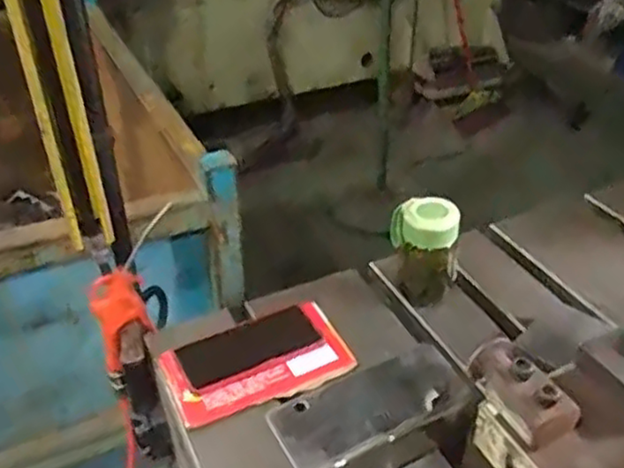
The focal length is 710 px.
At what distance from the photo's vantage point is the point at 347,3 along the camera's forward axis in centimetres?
279.1

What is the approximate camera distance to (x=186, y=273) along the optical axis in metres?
1.15

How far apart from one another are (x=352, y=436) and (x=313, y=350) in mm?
255

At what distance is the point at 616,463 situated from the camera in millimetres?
548

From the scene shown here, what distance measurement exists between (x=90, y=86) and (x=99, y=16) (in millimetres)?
946

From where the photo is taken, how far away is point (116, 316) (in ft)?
2.81

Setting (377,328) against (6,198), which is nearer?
(377,328)

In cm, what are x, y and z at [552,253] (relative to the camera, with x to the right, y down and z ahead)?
(33.8, 2.8, 99.4)

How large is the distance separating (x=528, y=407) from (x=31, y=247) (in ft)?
2.45

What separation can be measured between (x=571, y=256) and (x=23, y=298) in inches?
32.05

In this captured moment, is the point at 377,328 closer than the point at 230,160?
Yes

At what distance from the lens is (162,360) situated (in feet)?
2.65

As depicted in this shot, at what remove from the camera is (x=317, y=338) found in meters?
0.82

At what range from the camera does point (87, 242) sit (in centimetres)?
87.8

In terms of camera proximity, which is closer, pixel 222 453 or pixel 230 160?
pixel 222 453

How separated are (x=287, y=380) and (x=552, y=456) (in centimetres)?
31.3

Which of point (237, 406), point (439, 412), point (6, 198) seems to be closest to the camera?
point (439, 412)

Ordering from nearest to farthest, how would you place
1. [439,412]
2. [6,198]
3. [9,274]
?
[439,412] < [9,274] < [6,198]

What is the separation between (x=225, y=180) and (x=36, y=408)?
20.56 inches

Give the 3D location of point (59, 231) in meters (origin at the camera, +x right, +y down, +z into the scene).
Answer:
(-0.359, -0.003, 1.015)

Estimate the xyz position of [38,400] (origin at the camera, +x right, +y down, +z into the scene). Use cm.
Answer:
(-46.3, 28.1, 122.0)

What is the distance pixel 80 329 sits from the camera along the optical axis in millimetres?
1180

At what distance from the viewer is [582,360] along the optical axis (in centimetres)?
62.3
